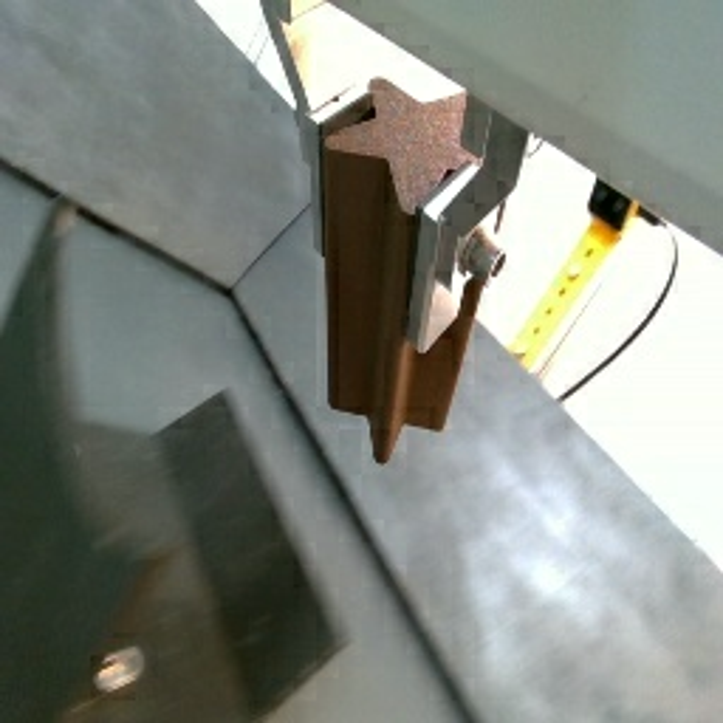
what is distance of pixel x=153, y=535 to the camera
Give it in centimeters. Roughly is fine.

18 centimeters

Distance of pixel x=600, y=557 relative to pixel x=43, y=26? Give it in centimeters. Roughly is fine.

50 centimeters

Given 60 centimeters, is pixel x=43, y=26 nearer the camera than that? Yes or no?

yes

